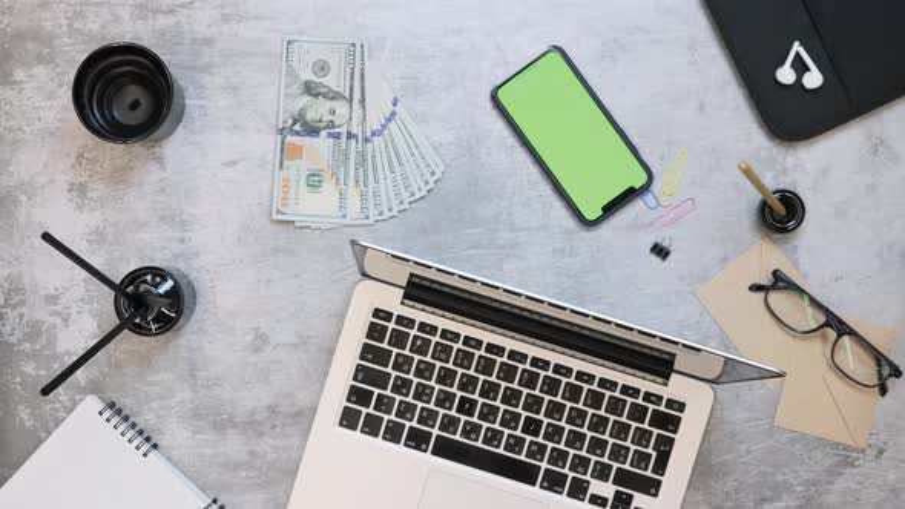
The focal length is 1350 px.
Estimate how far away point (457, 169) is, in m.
1.126
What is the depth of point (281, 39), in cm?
113.5
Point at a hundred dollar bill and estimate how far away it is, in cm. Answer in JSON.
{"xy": [315, 131], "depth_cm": 112.8}
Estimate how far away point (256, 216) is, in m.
1.129
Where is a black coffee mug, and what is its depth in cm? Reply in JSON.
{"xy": [126, 94], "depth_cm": 111.7}
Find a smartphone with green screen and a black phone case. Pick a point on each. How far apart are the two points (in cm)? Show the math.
Smartphone with green screen: pixel (572, 135), depth ≈ 112.1 cm
Black phone case: pixel (548, 170), depth ≈ 112.1 cm
Offset in the image plane ≈ 3.6 cm
Depth offset = 112.1 − 112.1 = 0.0 cm
Distance = √(offset in the image plane² + depth offset²) = √(3.6² + 0.0²) = 3.6 cm
